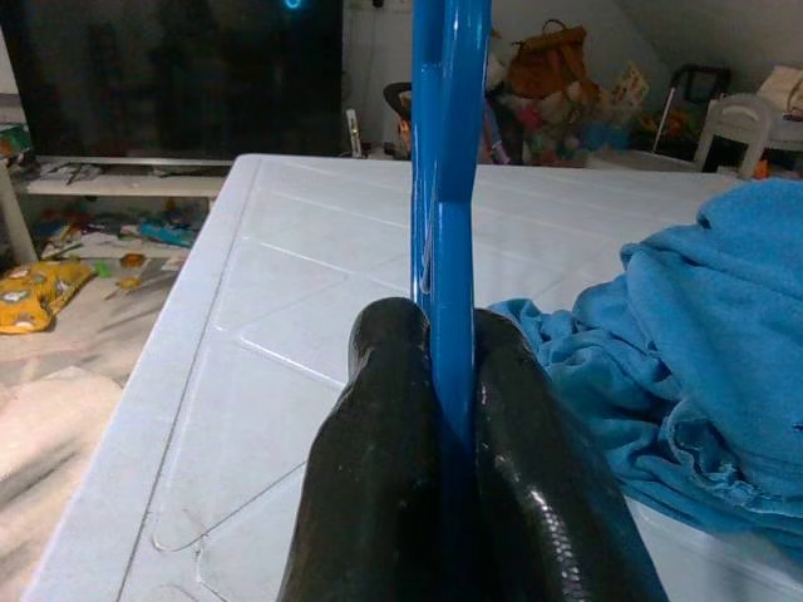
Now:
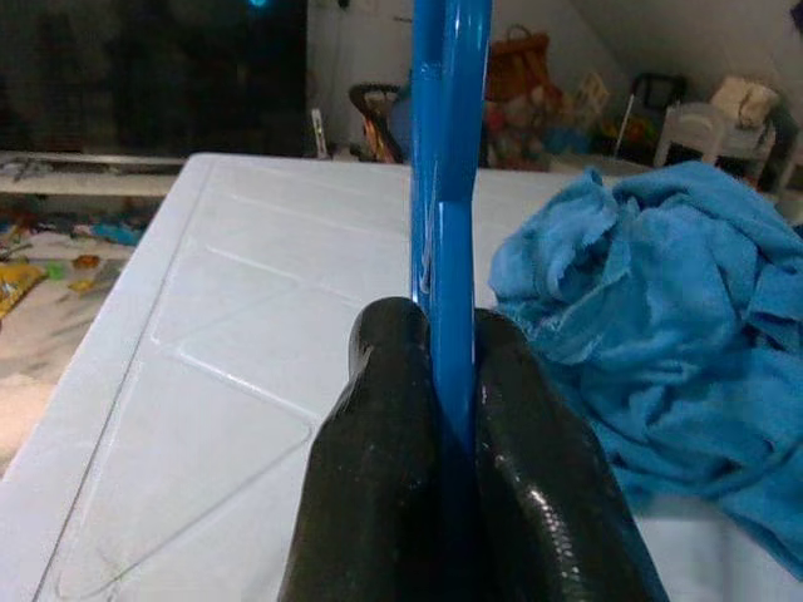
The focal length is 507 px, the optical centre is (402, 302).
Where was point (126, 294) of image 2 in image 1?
[189, 284]
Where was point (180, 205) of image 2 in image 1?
[231, 202]
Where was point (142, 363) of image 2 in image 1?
[209, 347]
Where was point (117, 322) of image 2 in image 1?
[183, 311]
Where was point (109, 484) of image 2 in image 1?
[189, 454]
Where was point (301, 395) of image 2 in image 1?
hidden
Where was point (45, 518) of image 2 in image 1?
[137, 482]
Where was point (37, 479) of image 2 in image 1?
[126, 448]
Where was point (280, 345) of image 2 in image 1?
[335, 332]
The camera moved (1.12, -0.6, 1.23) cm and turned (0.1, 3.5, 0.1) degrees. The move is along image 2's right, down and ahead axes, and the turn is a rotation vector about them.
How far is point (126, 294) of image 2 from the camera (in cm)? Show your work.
Match in image 1: (189, 284)
Lens distortion: small
With the camera's turn undone = (189, 284) rotated by (-0.1, -3.5, -0.1) degrees = (152, 285)
Shift in x = 152 - 126 = 26 px
Pixels from centre = 152 - 402 = -250 px
Depth = (focal length * move right - pixels from centre * move ahead) / shift = (507 * 1.12 - (-250) * 1.23) / 26 = (567.84 - (-307.5)) / 26 = 875.34 / 26 = 33.7 cm
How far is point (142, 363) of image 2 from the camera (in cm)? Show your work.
Match in image 1: (209, 347)
Lens distortion: small
With the camera's turn undone = (209, 347) rotated by (-0.1, -3.5, -0.1) degrees = (173, 349)
Shift in x = 173 - 142 = 31 px
Pixels from centre = 173 - 402 = -229 px
Depth = (focal length * move right - pixels from centre * move ahead) / shift = (507 * 1.12 - (-229) * 1.23) / 31 = (567.84 - (-281.67)) / 31 = 849.51 / 31 = 27.4 cm
